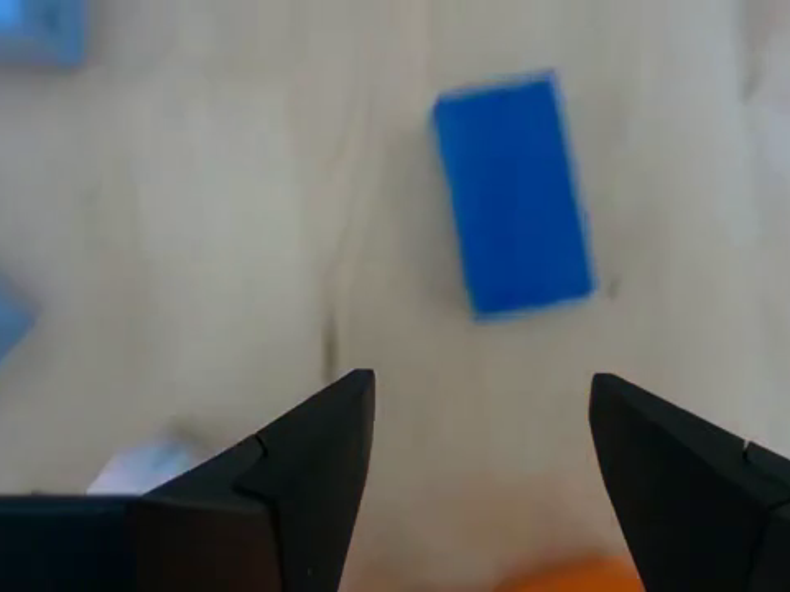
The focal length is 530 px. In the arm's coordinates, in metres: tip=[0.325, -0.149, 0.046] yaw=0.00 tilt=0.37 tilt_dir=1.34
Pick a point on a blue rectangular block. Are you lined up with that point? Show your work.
Blue rectangular block: at (22, 32)
Where the gripper would land: (450, 367)
Error right in the image ≈ -0.106 m
Error up in the image ≈ 0.085 m
Image right, in the arm's axes = (cos(yaw), sin(yaw)) = (cos(0.00), sin(0.00)) = (1.000, 0.000)
Image up, in the arm's axes = (-sin(yaw), cos(yaw)) = (0.000, 1.000)
Move = error right × image right + error up × image up = -0.106 × (1.000, 0.000) + 0.085 × (0.000, 1.000) = (-0.106, 0.085) m
New position = tip + move = (0.325, -0.149) + (-0.106, 0.085) = (0.219, -0.064) m
Length of the move = √((-0.106)² + 0.085²) = 0.136 m
Lined up (within 0.02 m)? 0.136 ≥ 0.02, so no
